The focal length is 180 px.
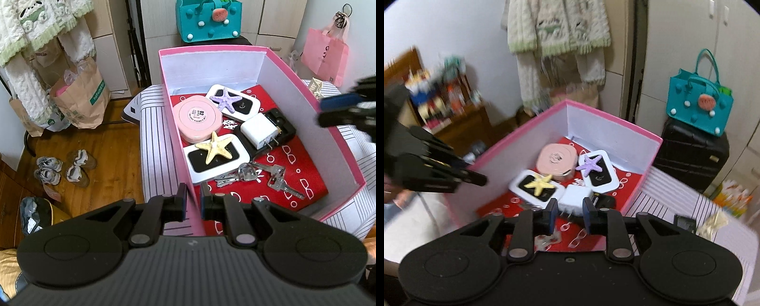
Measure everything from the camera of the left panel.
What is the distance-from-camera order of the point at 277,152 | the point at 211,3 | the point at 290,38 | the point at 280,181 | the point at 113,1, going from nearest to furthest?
the point at 280,181, the point at 277,152, the point at 211,3, the point at 113,1, the point at 290,38

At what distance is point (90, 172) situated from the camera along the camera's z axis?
39.70 inches

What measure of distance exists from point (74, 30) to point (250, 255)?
3.609 ft

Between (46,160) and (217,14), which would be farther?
(46,160)

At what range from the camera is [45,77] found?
872mm

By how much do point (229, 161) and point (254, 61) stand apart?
0.676ft

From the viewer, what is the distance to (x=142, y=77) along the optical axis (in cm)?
124.6

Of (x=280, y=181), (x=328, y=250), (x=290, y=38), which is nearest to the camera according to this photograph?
(x=328, y=250)

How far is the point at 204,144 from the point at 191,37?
2.276 ft

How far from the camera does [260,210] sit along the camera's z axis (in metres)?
0.077

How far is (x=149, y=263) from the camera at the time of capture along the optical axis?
0.050m

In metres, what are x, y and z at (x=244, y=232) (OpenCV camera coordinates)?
(0.022, 0.031, 0.063)

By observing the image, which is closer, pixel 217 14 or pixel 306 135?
pixel 306 135

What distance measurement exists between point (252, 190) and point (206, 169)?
70mm

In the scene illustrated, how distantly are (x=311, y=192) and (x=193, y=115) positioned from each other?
214mm

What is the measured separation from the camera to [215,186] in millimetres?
242

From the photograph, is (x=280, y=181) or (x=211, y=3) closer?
(x=280, y=181)

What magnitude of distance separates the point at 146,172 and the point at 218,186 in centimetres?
10.6

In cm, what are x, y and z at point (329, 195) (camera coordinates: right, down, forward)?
(21.0, 6.5, 20.1)

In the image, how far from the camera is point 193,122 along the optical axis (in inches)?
10.54

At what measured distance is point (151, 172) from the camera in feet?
0.839

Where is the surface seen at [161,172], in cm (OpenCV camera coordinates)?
(-3.7, 2.7, 25.4)

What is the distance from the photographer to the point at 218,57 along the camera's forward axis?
0.281m
